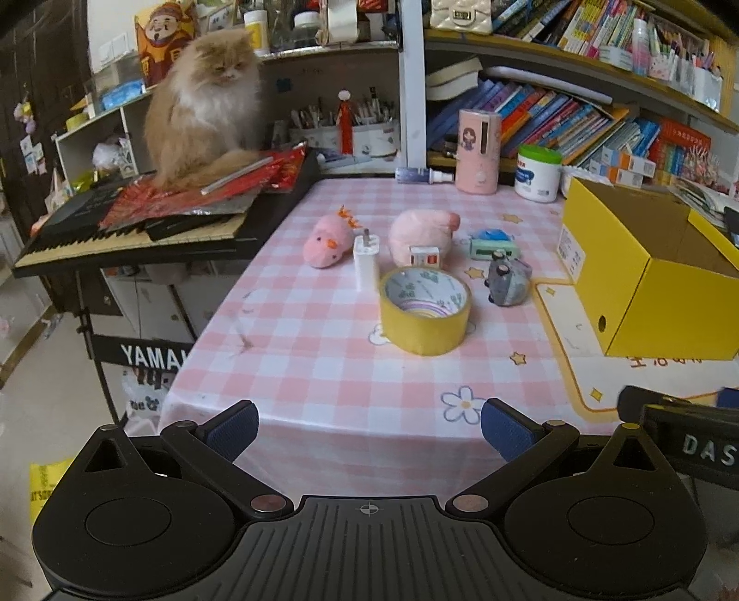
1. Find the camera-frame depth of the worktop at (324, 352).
approximately 12.9 inches
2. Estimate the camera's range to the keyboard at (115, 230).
approximately 22.9 inches
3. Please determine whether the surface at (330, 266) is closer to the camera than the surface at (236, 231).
yes
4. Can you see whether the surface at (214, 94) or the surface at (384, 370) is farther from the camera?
the surface at (214, 94)
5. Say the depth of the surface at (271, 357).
approximately 12.8 inches
